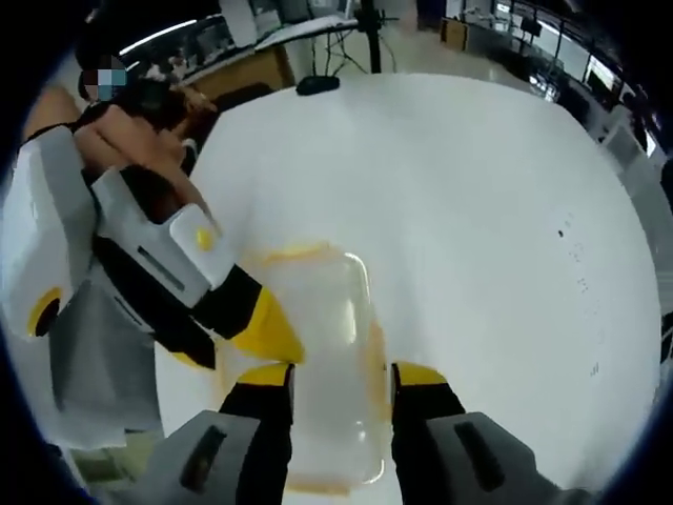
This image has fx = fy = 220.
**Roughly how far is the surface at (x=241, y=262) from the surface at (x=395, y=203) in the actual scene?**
194 millimetres

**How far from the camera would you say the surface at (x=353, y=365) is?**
188 millimetres

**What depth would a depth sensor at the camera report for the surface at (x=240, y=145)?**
347 millimetres

